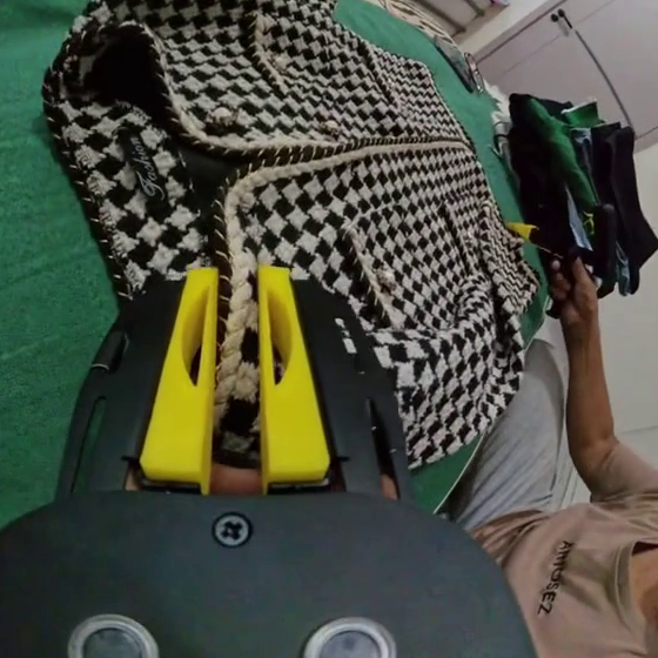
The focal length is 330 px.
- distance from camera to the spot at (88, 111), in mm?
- Approximately 158mm.
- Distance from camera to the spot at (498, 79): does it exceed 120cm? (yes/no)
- Yes.
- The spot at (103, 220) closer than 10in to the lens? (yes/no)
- Yes.
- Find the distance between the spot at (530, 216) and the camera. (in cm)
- Approximately 83.6cm.
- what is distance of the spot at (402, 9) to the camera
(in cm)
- Approximately 74.3cm.
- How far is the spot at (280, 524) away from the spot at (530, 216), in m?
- Approximately 1.033m.
